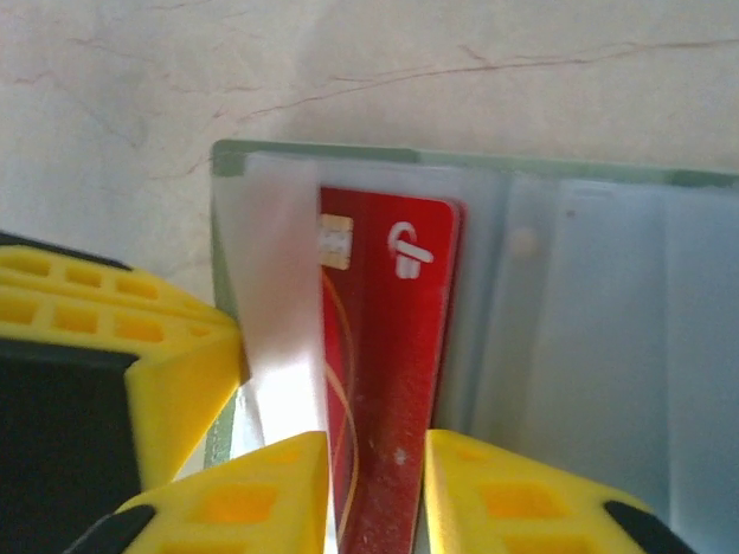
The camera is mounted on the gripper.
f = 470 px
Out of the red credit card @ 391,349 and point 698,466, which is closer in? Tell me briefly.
Should be point 698,466.
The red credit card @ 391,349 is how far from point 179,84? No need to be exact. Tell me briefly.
It comes to 0.10 metres.
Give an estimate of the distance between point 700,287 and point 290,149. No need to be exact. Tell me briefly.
Around 0.09 metres.
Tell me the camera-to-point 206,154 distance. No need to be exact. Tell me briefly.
Point 206,154 sits about 0.13 metres away.
